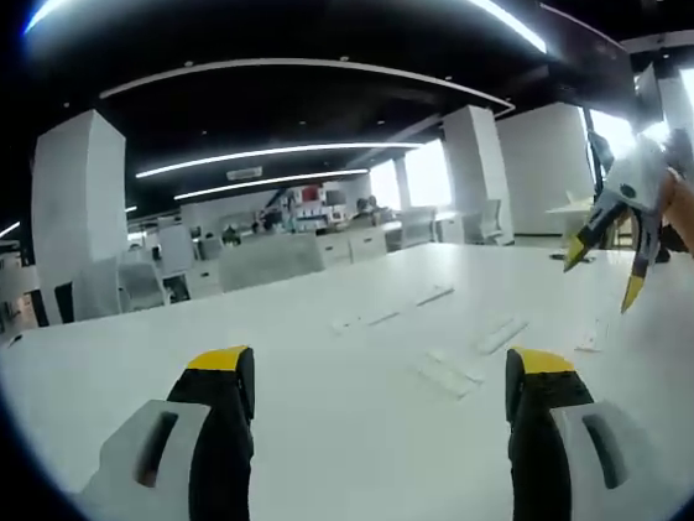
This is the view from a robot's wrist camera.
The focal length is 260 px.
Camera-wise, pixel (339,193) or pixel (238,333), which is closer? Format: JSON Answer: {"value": "pixel (238,333)"}
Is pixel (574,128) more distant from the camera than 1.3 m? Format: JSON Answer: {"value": true}
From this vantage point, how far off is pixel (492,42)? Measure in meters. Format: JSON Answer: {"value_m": 1.85}
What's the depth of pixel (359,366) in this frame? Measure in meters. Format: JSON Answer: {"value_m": 0.34}
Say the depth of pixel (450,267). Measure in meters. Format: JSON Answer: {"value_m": 0.77}
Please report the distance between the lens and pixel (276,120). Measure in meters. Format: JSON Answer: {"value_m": 3.43}
